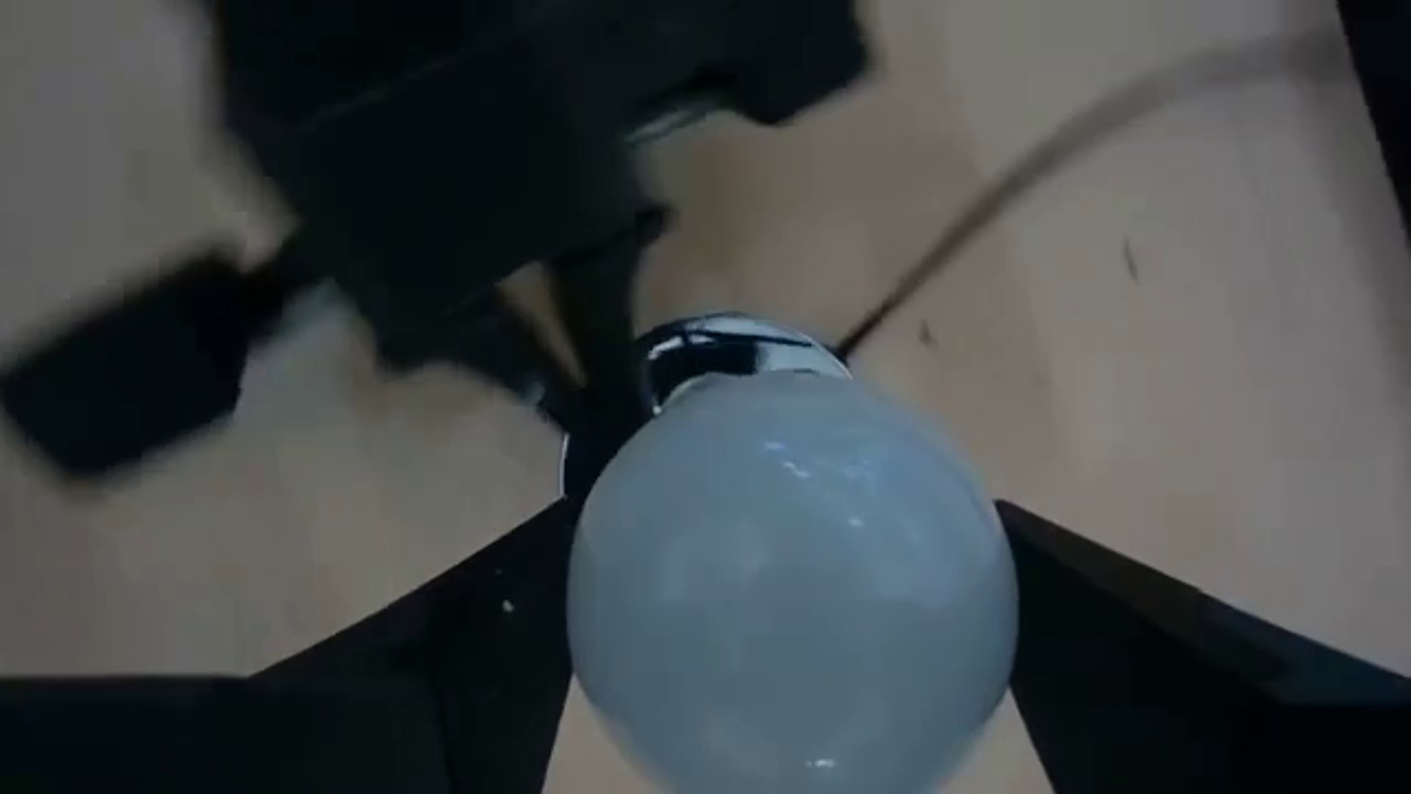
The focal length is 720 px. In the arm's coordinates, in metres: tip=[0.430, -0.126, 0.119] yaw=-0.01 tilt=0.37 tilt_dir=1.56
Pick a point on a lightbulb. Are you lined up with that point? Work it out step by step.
Lightbulb: pixel (788, 578)
Where the gripper would land: (784, 521)
Offset right in the image ≈ -0.002 m
Offset up in the image ≈ -0.003 m
Image right, in the arm's axes = (cos(yaw), sin(yaw)) = (cos(-0.01), sin(-0.01)) = (1.000, -0.010)
Image up, in the arm's axes = (-sin(yaw), cos(yaw)) = (0.010, 1.000)
Move = offset right × image right + offset up × image up = -0.002 × (1.000, -0.010) + (-0.003) × (0.010, 1.000) = (-0.002, -0.003) m
New position = tip + move = (0.430, -0.126) + (-0.002, -0.003) = (0.428, -0.129) m
Distance to move = √((-0.002)² + (-0.003)²) = 0.004 m
Lined up (within 0.02 m)? 0.004 < 0.02, so yes
